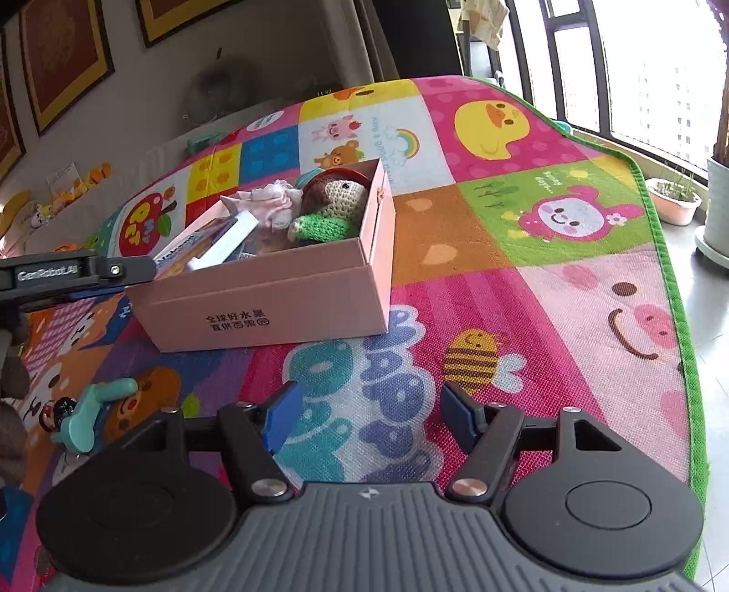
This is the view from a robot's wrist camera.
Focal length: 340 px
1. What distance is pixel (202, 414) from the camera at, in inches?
7.6 in
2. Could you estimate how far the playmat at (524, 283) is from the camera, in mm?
226 mm
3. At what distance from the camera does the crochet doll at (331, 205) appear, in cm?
25.3 cm
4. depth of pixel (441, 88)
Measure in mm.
455 mm
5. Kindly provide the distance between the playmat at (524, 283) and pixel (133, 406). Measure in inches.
12.2 in
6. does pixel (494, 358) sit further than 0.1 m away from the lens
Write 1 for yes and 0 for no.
1
